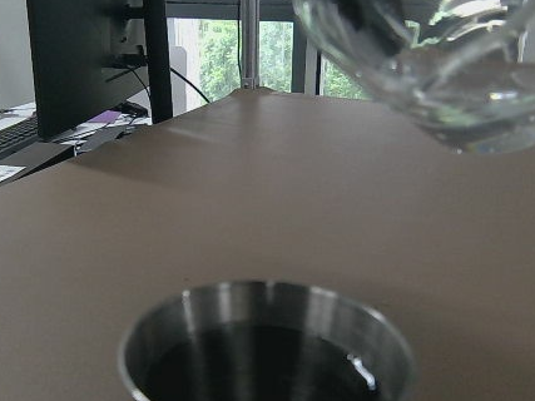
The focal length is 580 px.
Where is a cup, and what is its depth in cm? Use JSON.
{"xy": [272, 385], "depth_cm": 11.1}
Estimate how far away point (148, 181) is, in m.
0.783
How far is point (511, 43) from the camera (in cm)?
12.5
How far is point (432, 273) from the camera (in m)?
0.540
